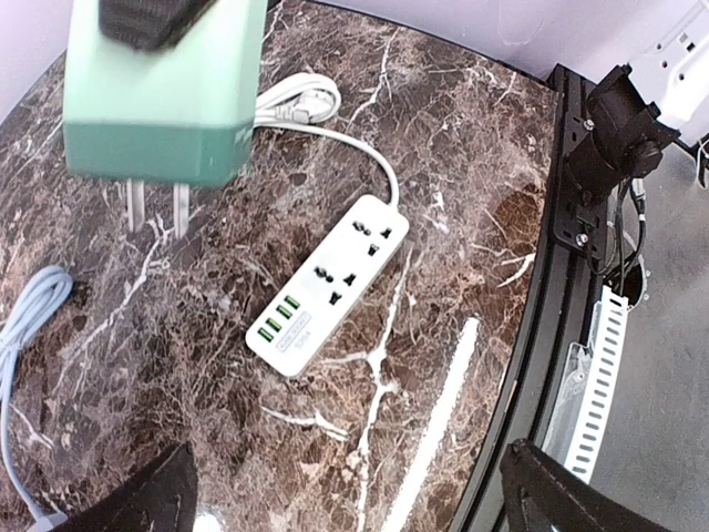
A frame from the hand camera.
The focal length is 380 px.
From where this photo was taken, how far away is the white power strip near column 330, row 282? (Unit: cm) Leave out the unit.
=> 28.8
Find the distance between the white power strip near column 330, row 282 and the surface at column 557, row 489. (Unit: cm) Leave out the unit.
=> 23.4
How far back from the lens is the green plug near column 166, row 95? (Unit: cm) Leave out the unit.
=> 5.9
Which of the surface at column 655, row 270 or the surface at column 71, row 93 is the shorter distance from the camera?
=> surface at column 71, row 93
Looking at this photo, is the surface at column 676, row 232 or the surface at column 482, row 318 farther from where the picture was taken?
=> surface at column 676, row 232
Checking: how far is the surface at column 464, row 436 from my camera right now? (Unit: cm) Leave out the unit.
=> 28.2
